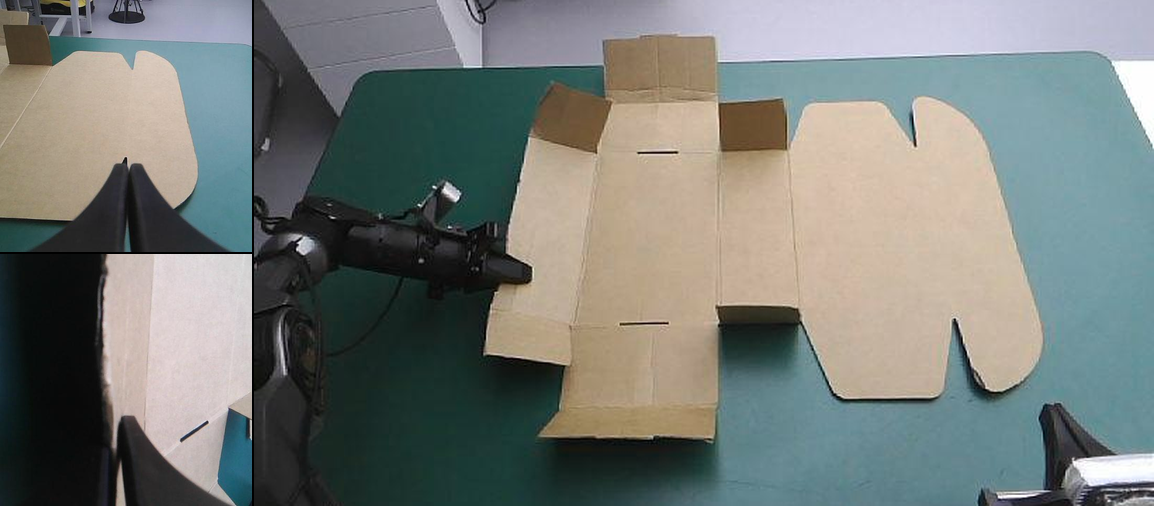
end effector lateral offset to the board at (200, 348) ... 7.2 cm right
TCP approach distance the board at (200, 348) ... 11.1 cm
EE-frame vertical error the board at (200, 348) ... 0.9 cm up
